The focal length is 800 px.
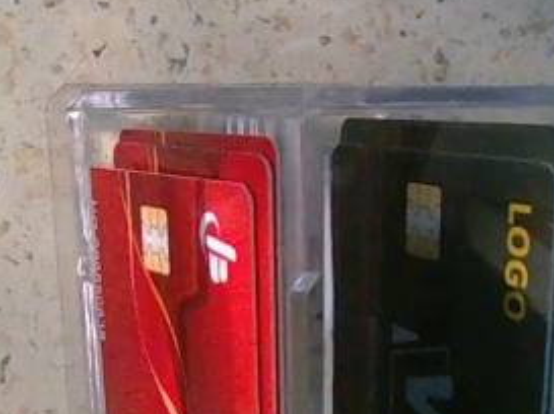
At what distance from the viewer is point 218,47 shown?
0.158 meters

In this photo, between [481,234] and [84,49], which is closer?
[481,234]

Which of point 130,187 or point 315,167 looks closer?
point 315,167

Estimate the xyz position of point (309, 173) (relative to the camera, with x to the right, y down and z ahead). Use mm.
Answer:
(4, -4, 107)

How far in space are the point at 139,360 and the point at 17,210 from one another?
0.046 metres

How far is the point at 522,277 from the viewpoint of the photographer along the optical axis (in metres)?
0.098

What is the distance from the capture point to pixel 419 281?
0.369 ft

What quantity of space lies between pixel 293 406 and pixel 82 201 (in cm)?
7.1

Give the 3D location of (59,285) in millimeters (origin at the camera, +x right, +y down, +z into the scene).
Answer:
(-45, 16, 166)

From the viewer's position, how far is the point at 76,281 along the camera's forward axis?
16.5cm

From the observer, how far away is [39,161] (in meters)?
0.163

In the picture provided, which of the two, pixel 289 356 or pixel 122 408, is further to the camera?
pixel 122 408

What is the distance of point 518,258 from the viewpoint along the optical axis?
98 mm

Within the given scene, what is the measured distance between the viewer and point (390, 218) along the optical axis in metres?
0.116

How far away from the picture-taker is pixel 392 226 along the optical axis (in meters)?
0.116

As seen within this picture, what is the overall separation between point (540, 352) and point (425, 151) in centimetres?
3.1

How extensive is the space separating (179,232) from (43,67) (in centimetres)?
5.6

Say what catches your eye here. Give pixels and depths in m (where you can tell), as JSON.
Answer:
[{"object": "clear tray", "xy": [317, 106]}, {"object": "dark card", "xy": [469, 360], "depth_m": 0.106}]
